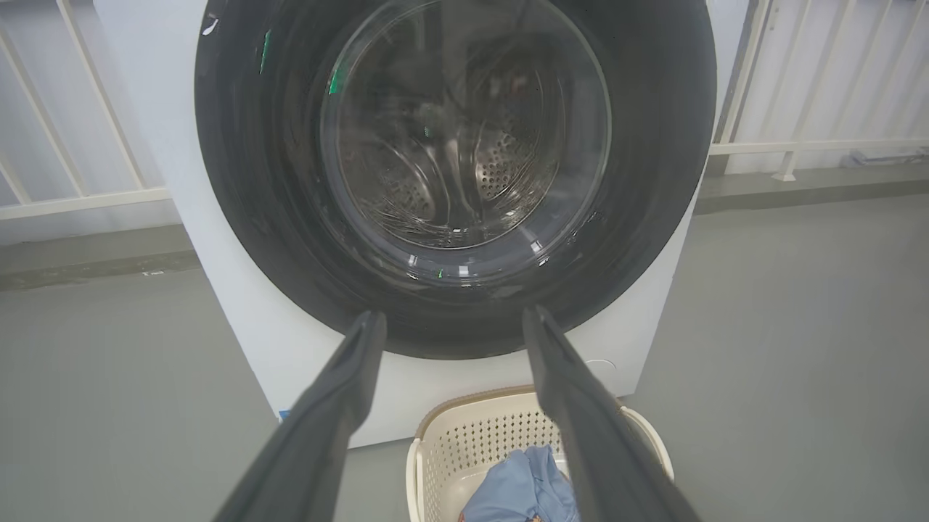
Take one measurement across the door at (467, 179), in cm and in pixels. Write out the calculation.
Real size ~ 46.1 cm
Endpoints: (210, 179), (699, 179)
Size in pixels = 699 - 210 = 489 px
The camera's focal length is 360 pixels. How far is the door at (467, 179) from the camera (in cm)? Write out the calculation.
Distance = focal length * real size / size in pixels = 360 * 46.1 / 489 = 33.9 cm
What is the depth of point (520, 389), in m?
0.491
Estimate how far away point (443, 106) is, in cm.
36.7
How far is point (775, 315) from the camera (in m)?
0.779
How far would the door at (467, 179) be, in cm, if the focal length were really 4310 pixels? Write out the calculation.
Distance = focal length * real size / size in pixels = 4310 * 46.1 / 489 = 406.3 cm
